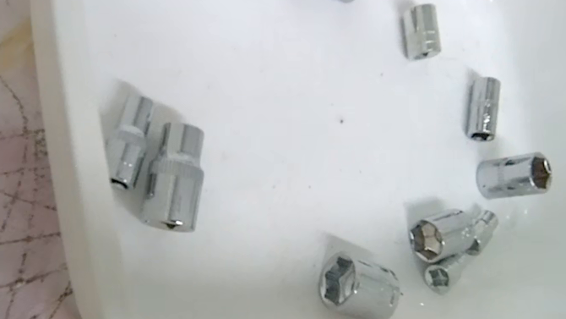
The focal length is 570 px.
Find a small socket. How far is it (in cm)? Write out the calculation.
Pixel: (486, 89)
Opposite edges: (479, 141), (486, 77)
Span in pixels = sqrt((486 - 479)^2 + (141 - 77)^2) = 64 px
True span: about 2.8 cm
Distance from the camera = focal length * true span / span in pixels = 570 * 2.8 / 64 = 24.9 cm
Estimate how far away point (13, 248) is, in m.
0.157
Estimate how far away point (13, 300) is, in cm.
15.6
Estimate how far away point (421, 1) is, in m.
0.248
